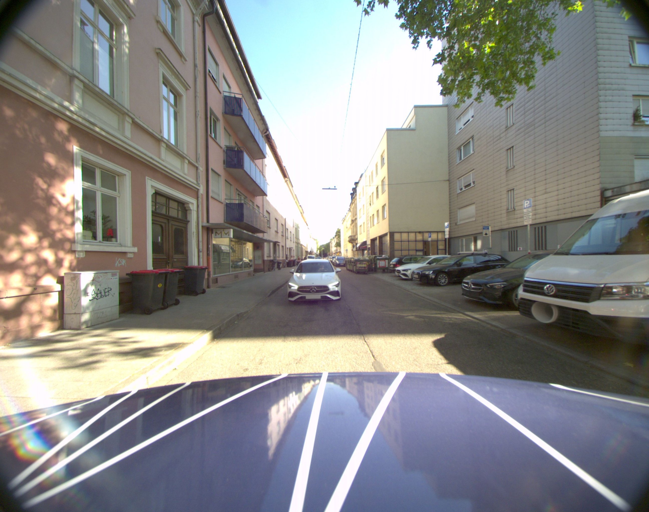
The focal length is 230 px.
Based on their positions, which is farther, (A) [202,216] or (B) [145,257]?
(A) [202,216]

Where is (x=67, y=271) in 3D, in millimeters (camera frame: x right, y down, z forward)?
(-5076, 250, 4481)

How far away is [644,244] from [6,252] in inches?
434

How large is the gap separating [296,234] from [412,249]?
2613 cm

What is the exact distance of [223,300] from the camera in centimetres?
826

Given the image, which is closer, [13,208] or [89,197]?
[13,208]

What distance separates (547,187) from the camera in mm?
12523

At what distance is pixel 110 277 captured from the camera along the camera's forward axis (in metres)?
5.37

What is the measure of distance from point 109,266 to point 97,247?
493 mm

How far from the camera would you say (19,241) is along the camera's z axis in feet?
12.4

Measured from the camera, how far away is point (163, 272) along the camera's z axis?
24.6 feet

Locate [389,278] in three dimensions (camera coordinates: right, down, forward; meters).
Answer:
(4.41, 1.38, 15.79)

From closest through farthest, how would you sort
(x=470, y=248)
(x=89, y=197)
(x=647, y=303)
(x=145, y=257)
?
(x=647, y=303)
(x=89, y=197)
(x=145, y=257)
(x=470, y=248)

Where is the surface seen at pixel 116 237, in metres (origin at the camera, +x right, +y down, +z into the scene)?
(-5.24, -0.53, 5.71)

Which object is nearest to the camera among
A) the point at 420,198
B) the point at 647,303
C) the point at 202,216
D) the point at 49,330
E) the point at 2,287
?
the point at 647,303

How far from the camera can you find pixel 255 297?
910 cm

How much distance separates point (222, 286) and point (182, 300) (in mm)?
3407

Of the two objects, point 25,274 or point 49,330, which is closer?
point 25,274

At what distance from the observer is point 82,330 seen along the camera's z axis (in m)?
4.36

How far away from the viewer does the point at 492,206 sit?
16.6 metres

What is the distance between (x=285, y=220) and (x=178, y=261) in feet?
75.0

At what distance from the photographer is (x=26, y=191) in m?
3.89

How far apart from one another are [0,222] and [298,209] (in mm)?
43716
